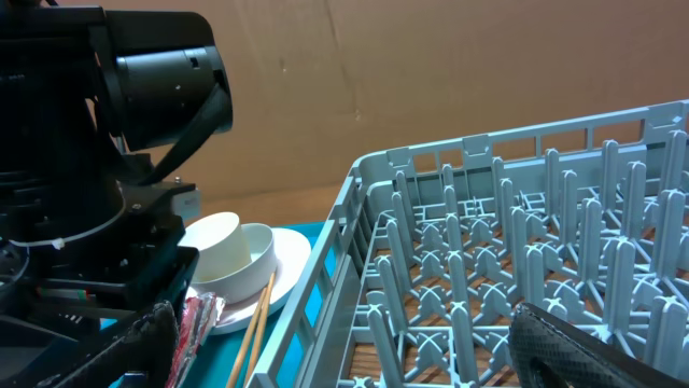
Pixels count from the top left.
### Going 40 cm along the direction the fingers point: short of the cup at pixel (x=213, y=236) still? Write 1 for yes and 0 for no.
0

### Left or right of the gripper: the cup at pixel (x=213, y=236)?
Left.

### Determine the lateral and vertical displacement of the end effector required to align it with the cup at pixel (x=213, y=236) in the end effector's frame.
Left by 14.0 cm, down by 12.9 cm.

